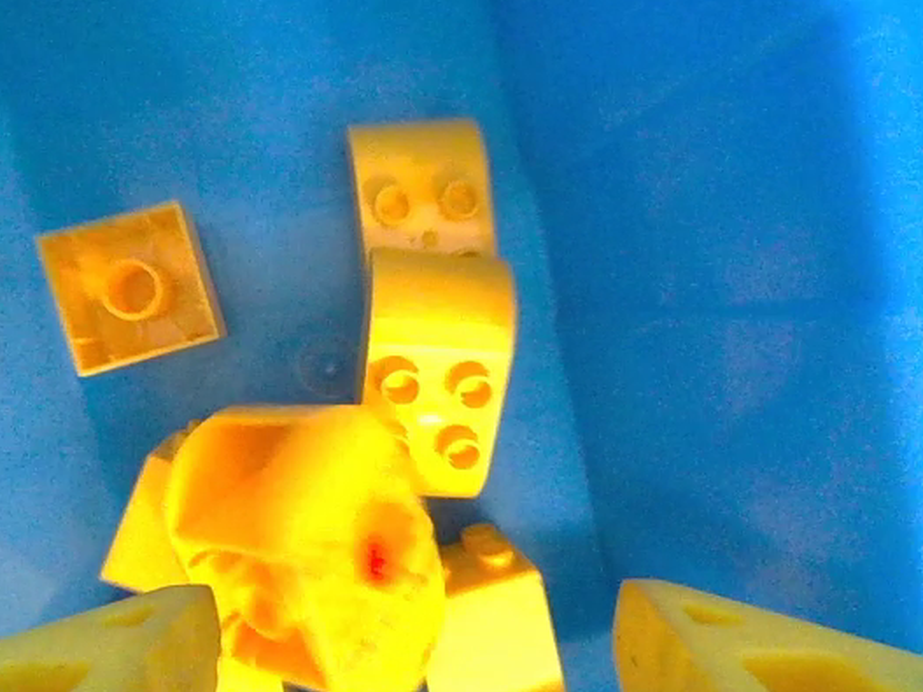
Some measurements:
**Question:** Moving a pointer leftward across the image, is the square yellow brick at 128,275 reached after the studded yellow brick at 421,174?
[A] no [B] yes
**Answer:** [B] yes

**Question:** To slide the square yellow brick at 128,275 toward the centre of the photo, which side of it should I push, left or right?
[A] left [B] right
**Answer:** [A] left

